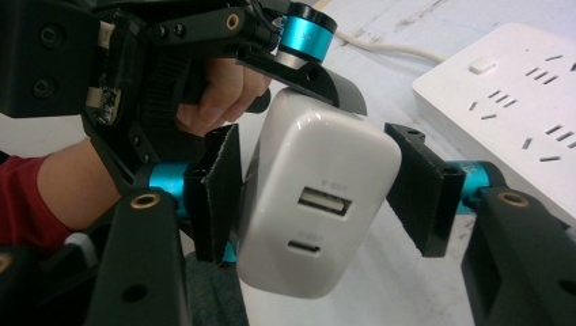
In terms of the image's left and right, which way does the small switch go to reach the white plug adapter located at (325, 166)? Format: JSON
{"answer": "left"}
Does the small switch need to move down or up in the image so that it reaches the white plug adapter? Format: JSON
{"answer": "down"}
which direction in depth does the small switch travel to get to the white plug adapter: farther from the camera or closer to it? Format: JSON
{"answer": "closer"}
